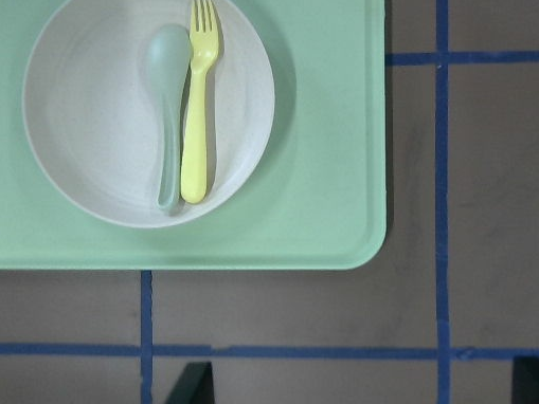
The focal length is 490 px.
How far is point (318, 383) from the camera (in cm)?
40.7
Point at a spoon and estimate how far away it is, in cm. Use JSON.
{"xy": [168, 52], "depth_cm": 40.4}
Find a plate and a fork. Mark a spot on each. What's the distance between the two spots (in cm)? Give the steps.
Plate: pixel (93, 128), depth ~ 40.9 cm
Fork: pixel (204, 33), depth ~ 39.6 cm
Difference across the image ~ 12.2 cm
Depth difference = 40.9 - 39.6 = 1.3 cm
Straight-line distance = sqrt(difference across the image**2 + depth difference**2) = sqrt(12.2**2 + 1.3**2) = 12.3 cm
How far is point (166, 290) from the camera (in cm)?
41.0
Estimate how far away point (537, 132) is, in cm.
39.7
